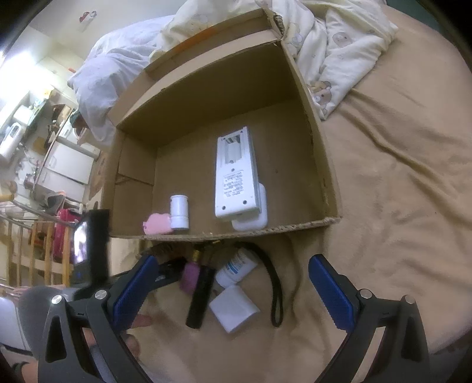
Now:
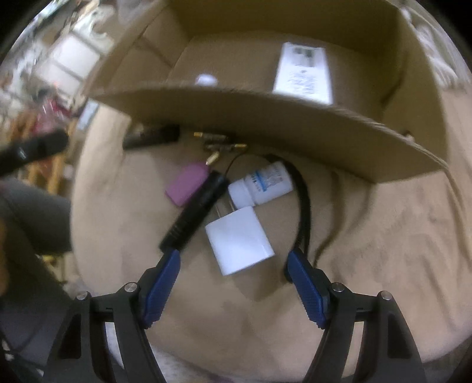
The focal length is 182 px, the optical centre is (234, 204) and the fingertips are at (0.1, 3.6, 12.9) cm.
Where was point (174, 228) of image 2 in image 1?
[191, 311]
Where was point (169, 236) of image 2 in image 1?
[190, 318]
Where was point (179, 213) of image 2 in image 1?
[191, 300]
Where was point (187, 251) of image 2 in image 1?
[205, 324]
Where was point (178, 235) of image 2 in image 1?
[195, 315]
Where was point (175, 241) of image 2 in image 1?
[195, 320]
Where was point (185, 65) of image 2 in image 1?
[161, 180]
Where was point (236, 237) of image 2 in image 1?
[230, 307]
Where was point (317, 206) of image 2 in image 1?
[282, 266]
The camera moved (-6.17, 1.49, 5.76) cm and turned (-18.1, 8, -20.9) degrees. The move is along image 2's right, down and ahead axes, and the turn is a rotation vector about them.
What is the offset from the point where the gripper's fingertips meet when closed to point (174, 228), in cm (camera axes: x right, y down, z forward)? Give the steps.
Match in image 1: (191, 311)
Lens distortion: too large to triangulate
Estimated depth ≈ 15.1 cm
Right of the camera ≈ -5.2 cm
Down from the camera ≈ 2.1 cm
Offset = (right, down, depth) − fingertips = (-5.2, 2.1, 15.1) − (0.1, 3.6, 12.9) = (-5.3, -1.5, 2.2) cm
If I closed now, would that point be between the fingertips? no
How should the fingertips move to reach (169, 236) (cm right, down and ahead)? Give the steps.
Match in image 1: (190, 318)
Lens distortion: too large to triangulate
Estimated depth ≈ 15.1 cm
Right of the camera ≈ -5.8 cm
Down from the camera ≈ 2.9 cm
Offset = (right, down, depth) − fingertips = (-5.8, 2.9, 15.1) − (0.1, 3.6, 12.9) = (-5.9, -0.7, 2.2) cm
If I closed now, would that point be between the fingertips? no
